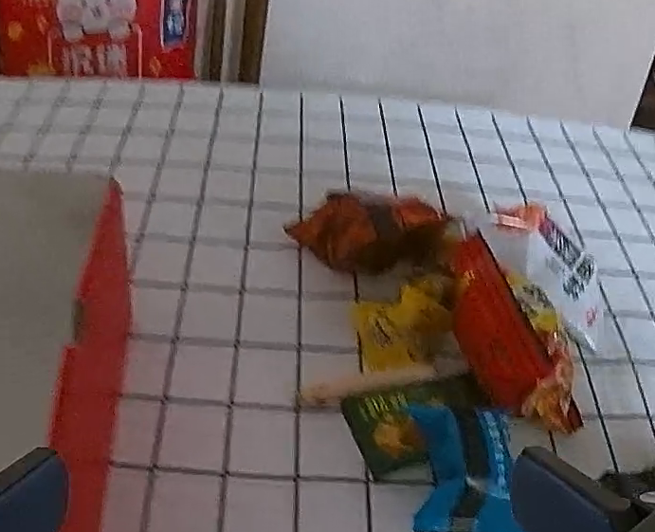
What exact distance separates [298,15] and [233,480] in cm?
105.4

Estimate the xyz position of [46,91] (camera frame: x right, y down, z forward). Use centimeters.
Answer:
(-26.9, -17.0, 63.2)

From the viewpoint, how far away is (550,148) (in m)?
0.652

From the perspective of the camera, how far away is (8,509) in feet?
0.324

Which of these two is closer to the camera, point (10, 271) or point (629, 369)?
point (10, 271)

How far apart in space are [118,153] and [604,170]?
0.442m

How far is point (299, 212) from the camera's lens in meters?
0.530

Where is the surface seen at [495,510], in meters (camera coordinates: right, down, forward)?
(0.084, 0.120, 0.330)

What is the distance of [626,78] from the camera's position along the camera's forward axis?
137.0 centimetres

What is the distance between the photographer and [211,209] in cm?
52.4

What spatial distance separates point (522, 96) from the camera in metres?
1.385

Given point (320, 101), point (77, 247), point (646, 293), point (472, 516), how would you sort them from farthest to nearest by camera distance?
point (320, 101), point (646, 293), point (77, 247), point (472, 516)

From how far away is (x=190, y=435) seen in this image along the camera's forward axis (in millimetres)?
373

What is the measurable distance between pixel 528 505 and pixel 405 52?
1.271 m

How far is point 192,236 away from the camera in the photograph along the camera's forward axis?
1.629 feet

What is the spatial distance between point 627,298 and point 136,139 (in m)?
0.419

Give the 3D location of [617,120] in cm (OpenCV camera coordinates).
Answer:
(63.6, -31.8, 143.9)

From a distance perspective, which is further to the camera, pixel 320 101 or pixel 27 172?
pixel 320 101

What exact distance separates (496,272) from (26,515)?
1.050 ft

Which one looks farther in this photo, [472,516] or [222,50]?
[222,50]

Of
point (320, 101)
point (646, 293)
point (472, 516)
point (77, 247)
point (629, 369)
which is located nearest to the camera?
point (472, 516)

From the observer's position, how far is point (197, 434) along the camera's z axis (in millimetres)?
375

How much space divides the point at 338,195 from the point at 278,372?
0.134m
